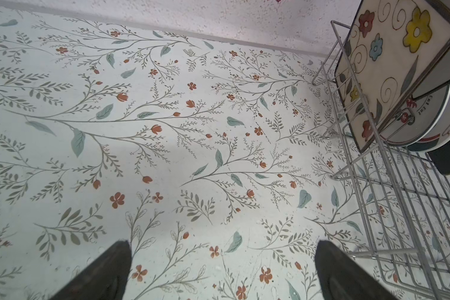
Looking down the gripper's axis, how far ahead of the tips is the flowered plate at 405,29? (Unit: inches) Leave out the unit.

9.0

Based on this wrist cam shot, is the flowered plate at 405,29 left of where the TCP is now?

No.

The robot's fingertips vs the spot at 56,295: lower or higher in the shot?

Higher.

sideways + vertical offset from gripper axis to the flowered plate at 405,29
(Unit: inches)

9.5 right, 3.5 up

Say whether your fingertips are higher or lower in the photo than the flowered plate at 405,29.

Lower.

